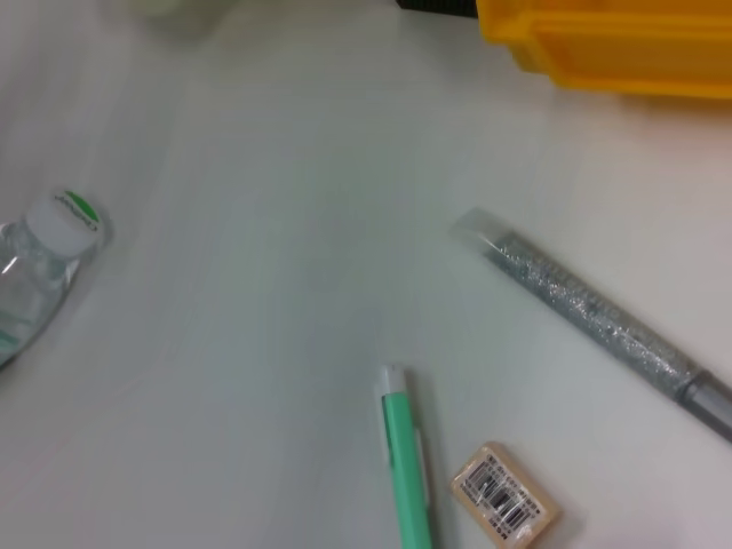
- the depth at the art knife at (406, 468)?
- 9.6 inches.
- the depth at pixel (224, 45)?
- 14.0 inches.
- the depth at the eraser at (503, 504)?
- 8.9 inches.
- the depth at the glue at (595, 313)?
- 8.9 inches.
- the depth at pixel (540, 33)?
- 8.1 inches.
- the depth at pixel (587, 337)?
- 9.3 inches.
